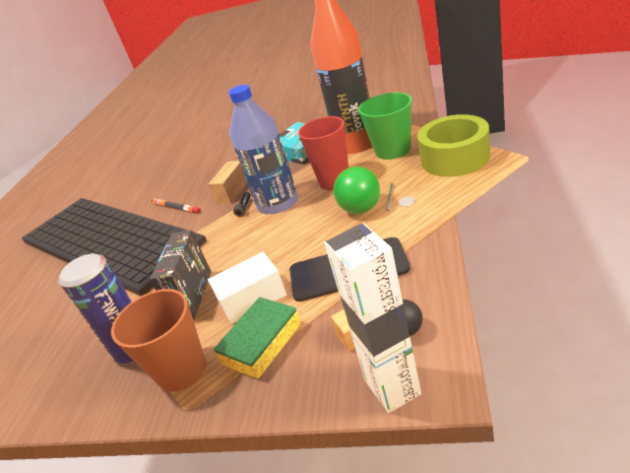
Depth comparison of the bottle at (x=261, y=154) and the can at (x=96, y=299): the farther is the bottle.
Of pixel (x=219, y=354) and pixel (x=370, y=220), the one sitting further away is pixel (x=370, y=220).
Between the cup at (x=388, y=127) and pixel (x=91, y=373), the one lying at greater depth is the cup at (x=388, y=127).
